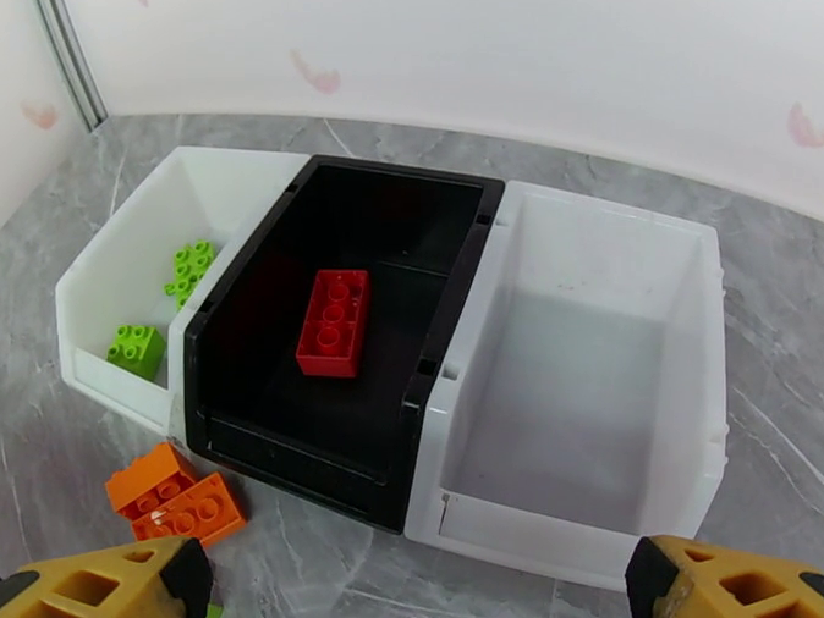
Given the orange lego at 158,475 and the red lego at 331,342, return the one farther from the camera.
the red lego
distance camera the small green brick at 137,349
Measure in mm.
293 millimeters
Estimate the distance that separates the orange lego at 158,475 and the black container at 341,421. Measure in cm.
10.6 centimeters
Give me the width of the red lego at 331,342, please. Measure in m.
0.035 meters
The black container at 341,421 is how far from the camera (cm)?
27.6 centimeters
